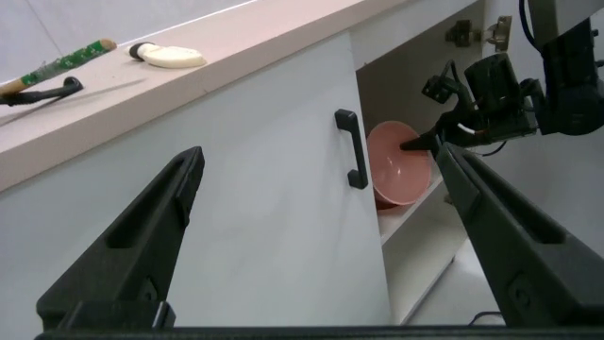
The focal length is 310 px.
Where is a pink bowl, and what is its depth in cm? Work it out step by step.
Location: (399, 166)
Edges: (394, 121), (405, 204)
Size in pixels = √((405 − 394)² + (204 − 121)²) = 84 px
True size ≈ 15.1 cm
Distance from the camera = focal length × true size / size in pixels = 310 × 15.1 / 84 = 55.7 cm
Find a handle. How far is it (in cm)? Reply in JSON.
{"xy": [346, 121], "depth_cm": 33.5}
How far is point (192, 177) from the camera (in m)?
0.108
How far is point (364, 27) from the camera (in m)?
0.337
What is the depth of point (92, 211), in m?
0.197
